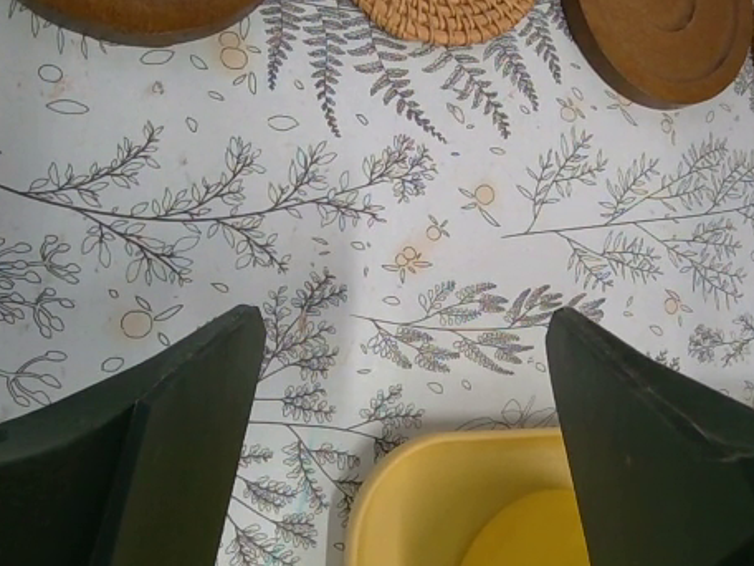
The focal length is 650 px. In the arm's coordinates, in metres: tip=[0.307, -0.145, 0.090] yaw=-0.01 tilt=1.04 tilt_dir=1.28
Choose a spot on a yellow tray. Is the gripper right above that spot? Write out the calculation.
Yellow tray: at (445, 484)
Spot straight below the gripper: (307, 315)
Offset right in the picture ≈ 0.052 m
Offset up in the picture ≈ -0.060 m
Picture right, in the arm's axes = (cos(yaw), sin(yaw)) = (cos(-0.01), sin(-0.01)) = (1.000, -0.010)
Picture up, in the arm's axes = (-sin(yaw), cos(yaw)) = (0.010, 1.000)
Move = offset right × picture right + offset up × picture up = 0.052 × (1.000, -0.010) + (-0.060) × (0.010, 1.000) = (0.051, -0.061) m
New position = tip + move = (0.307, -0.145) + (0.051, -0.061) = (0.358, -0.206) m
Distance to move = √(0.051² + (-0.061)²) = 0.080 m
Lined up (within 0.02 m)? 0.080 ≥ 0.02, so no
